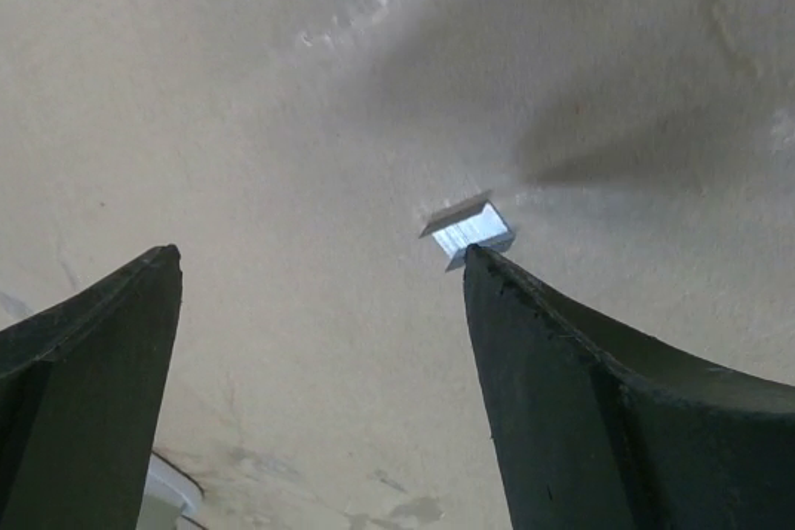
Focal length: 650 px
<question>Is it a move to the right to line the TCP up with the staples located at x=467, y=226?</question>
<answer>yes</answer>
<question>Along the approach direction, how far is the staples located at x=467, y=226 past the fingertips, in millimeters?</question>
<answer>26</answer>
